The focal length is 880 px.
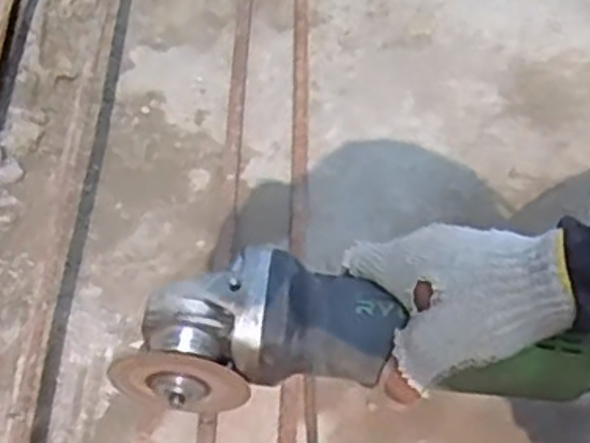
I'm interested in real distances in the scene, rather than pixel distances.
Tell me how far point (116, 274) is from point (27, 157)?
17.0cm

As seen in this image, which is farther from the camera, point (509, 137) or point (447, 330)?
point (509, 137)

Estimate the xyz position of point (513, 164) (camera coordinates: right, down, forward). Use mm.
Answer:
(204, -53, 821)

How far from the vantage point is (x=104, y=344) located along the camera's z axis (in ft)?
2.211

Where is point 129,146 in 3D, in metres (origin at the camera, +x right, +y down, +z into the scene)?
(-0.156, -0.070, 0.832)

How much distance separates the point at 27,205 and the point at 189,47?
250mm

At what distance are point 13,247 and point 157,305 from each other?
0.918ft

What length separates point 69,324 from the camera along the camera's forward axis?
27.13 inches

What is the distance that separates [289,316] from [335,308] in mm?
30

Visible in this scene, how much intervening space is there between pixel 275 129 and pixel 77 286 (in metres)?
0.247

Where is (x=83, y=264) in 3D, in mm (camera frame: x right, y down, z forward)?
(-175, 36, 729)

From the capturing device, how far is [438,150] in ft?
2.744

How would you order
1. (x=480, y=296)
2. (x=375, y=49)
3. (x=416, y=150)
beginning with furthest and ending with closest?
(x=375, y=49)
(x=416, y=150)
(x=480, y=296)

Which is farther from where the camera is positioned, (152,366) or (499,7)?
(499,7)

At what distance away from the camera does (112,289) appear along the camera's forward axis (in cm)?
70.9

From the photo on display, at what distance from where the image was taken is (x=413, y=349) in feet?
1.598

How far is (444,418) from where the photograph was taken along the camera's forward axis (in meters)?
0.642

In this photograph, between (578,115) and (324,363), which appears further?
(578,115)

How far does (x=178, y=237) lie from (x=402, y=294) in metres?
0.289

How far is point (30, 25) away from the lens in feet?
2.987

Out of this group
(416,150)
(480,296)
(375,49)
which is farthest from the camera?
(375,49)

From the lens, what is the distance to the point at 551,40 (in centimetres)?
93.1

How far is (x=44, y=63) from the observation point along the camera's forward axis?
0.886 meters
